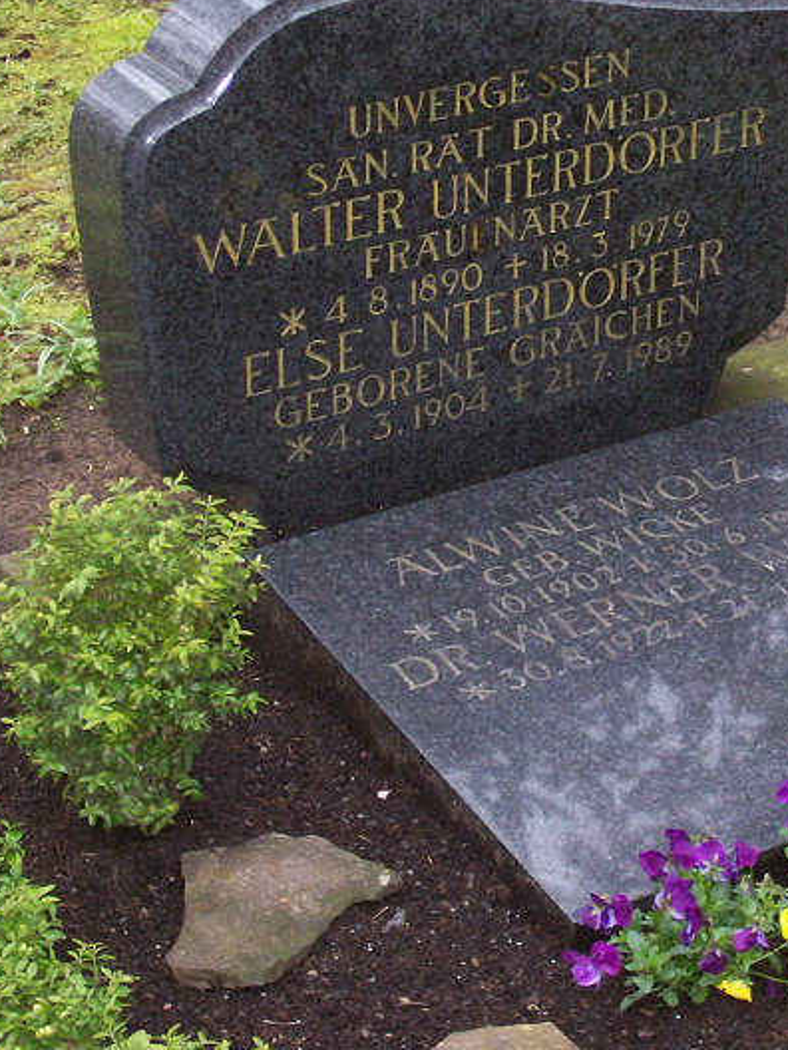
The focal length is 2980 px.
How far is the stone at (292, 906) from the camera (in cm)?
269.6
